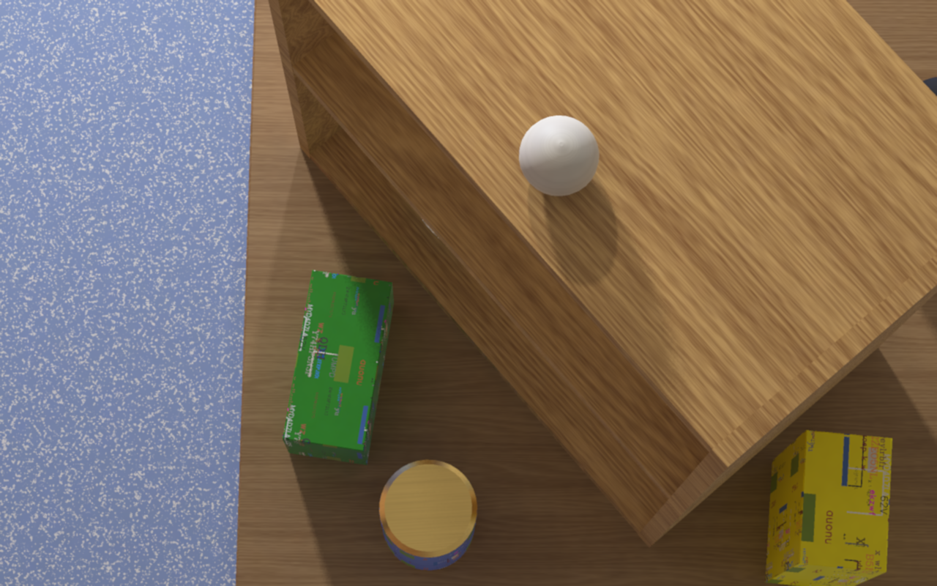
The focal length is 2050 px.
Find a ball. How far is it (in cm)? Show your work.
Location: (558, 155)
Edges: (531, 184), (587, 127)
Apparent size = √((587 - 531)² + (184 - 127)²) = 80 px
True size ≈ 4.7 cm
Distance from the camera = focal length · true size / apparent size = 2050 · 4.7 / 80 = 120.4 cm
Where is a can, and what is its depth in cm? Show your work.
Location: (428, 514)
Edges: (380, 514), (476, 514)
Apparent size = 476 - 380 = 96 px
True size ≈ 7.3 cm
Distance from the camera = focal length · true size / apparent size = 2050 · 7.3 / 96 = 155.9 cm
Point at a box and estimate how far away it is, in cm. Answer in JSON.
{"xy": [829, 510], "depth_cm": 150.4}
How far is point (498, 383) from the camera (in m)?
1.68
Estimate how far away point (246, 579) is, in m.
1.64
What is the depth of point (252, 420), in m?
1.67
